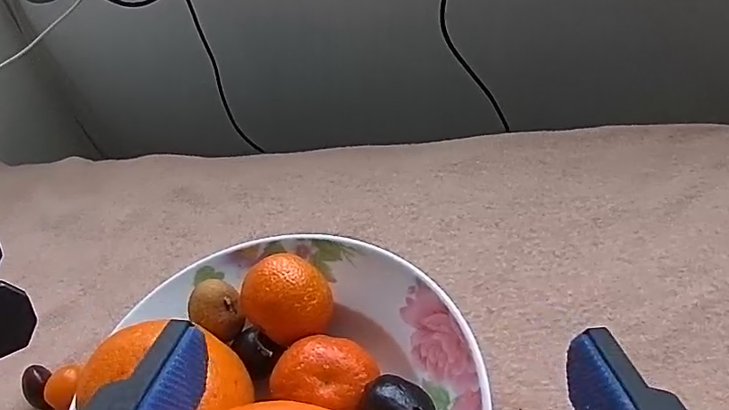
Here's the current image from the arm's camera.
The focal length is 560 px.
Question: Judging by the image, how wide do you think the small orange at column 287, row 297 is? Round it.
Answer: 4 centimetres.

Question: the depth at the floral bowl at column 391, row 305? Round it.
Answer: 21 centimetres.

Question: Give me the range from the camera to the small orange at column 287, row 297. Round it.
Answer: 20 centimetres.

